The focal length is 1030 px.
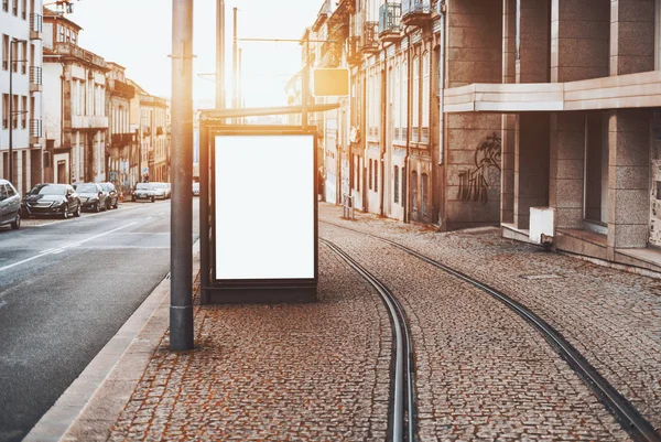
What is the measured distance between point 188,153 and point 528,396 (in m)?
4.09

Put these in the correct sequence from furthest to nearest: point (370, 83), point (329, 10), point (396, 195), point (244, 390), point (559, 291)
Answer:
point (329, 10), point (370, 83), point (396, 195), point (559, 291), point (244, 390)

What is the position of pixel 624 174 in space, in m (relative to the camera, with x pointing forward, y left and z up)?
(17.73, -5.04, 0.79)

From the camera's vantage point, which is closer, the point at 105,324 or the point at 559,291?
the point at 105,324

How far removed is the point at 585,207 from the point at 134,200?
57.9 m

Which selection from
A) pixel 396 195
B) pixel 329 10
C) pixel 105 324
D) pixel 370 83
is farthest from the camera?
pixel 329 10

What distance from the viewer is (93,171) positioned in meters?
78.9

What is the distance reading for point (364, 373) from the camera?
9078mm

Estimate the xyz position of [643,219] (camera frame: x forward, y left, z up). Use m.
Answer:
(17.92, -5.43, 0.02)

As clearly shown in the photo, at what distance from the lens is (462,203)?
2934cm

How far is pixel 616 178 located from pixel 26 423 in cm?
1265

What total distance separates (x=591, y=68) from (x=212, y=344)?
13079mm

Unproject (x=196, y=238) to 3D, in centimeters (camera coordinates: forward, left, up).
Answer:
(2856, 370, -49)

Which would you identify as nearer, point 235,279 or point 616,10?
point 235,279

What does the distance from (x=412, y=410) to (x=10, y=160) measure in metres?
46.3

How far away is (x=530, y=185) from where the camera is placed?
24.3 m

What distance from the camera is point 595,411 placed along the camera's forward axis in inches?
301

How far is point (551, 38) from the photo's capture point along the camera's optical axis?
22.0 metres

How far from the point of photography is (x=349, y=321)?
12109 millimetres

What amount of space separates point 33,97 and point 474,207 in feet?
126

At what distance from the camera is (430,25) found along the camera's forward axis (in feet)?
108

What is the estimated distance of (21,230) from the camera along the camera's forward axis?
3350 cm

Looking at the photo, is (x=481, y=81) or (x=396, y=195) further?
(x=396, y=195)
